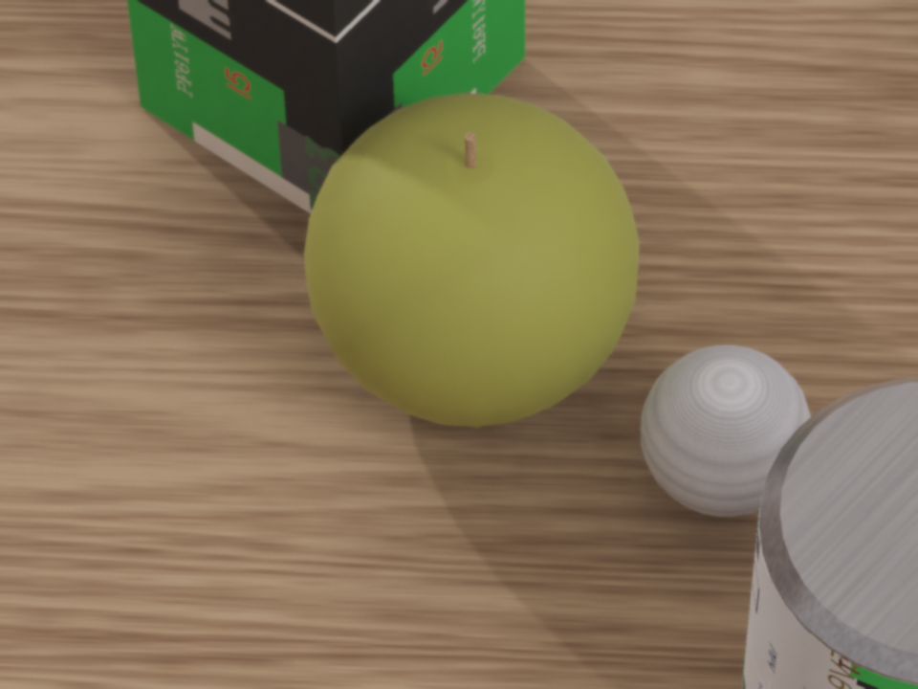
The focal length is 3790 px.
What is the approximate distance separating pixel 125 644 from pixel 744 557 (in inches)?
5.72

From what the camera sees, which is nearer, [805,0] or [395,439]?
[395,439]

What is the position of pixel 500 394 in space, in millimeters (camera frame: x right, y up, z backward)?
(10, -12, -869)

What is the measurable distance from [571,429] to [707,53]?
0.401 feet

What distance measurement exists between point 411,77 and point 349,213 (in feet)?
0.22

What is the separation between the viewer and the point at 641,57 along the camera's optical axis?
0.97 metres

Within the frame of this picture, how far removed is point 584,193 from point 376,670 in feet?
0.39

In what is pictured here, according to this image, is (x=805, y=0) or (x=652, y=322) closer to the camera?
(x=652, y=322)

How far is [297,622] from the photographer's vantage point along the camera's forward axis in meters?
0.88

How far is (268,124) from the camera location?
0.93 m

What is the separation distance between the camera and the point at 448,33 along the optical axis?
3.043ft

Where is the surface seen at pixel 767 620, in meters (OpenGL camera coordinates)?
(0.063, -0.056, -0.770)

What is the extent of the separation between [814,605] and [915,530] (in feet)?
0.09

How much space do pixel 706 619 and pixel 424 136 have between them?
12.9cm

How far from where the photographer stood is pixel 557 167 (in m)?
0.87

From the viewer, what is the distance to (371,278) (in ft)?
2.82

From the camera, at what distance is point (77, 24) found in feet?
3.22

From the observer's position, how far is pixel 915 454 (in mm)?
769

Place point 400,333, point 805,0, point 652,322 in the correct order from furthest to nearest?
point 805,0 → point 652,322 → point 400,333

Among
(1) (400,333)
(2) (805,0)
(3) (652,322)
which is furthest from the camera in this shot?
(2) (805,0)

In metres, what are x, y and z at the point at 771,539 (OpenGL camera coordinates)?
(0.063, -0.039, -0.760)

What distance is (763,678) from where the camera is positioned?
787 mm
